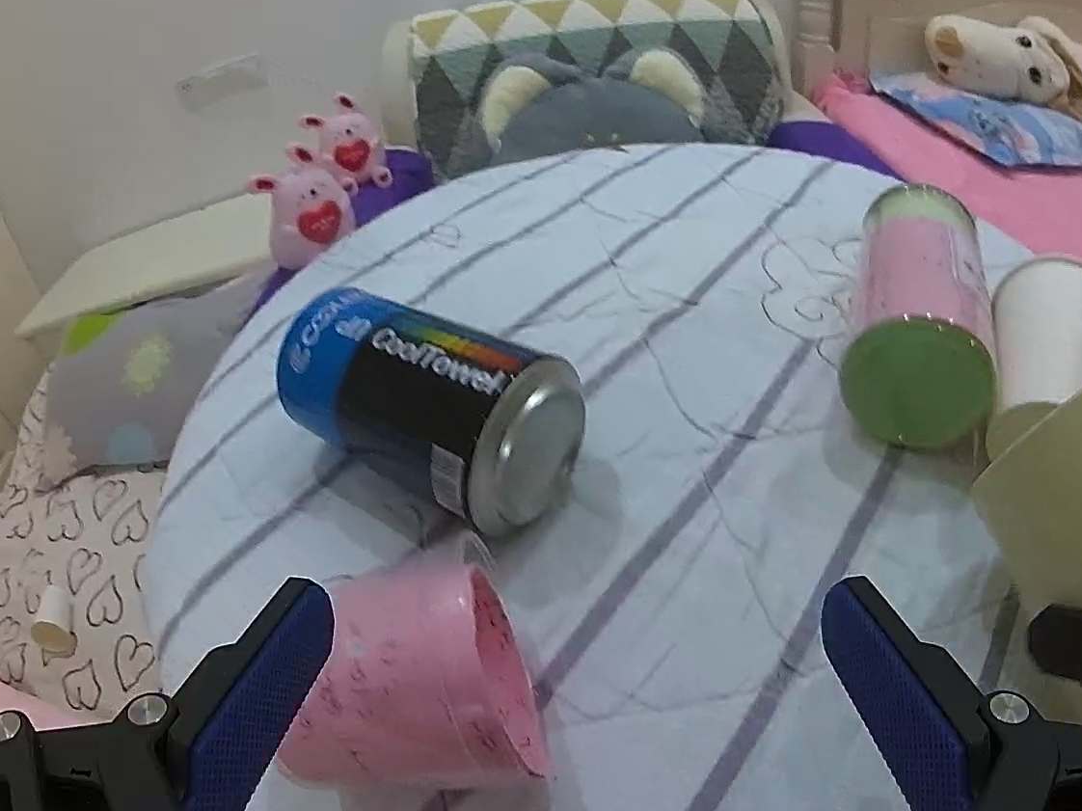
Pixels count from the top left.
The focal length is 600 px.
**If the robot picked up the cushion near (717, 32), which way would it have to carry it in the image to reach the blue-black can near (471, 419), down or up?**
down

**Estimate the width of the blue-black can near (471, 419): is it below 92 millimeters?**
yes

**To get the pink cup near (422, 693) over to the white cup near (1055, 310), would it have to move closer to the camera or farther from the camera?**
farther

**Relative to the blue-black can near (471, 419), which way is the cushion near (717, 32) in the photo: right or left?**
right

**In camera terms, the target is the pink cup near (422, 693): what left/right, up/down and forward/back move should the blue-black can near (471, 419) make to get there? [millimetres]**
left 2, down 58 and back 59

